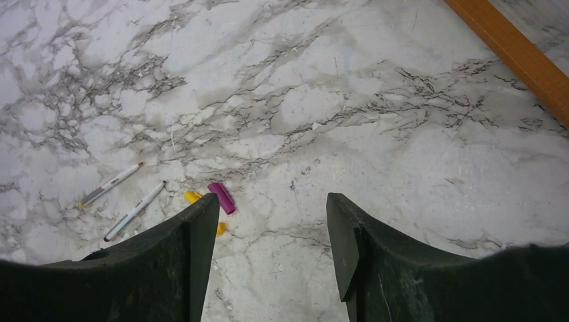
Prompt: Taking rightward in the camera view as positive, is the sideways position of the magenta cap located at (218,186) minus that of the gripper negative or positive?
a: positive
b: negative
Response: b

Prompt: I want to add a text label beside the yellow cap located at (188,194) on its side facing the gripper. Should it go to the left or right of the yellow cap located at (188,194)?
a: right
b: left
Response: a

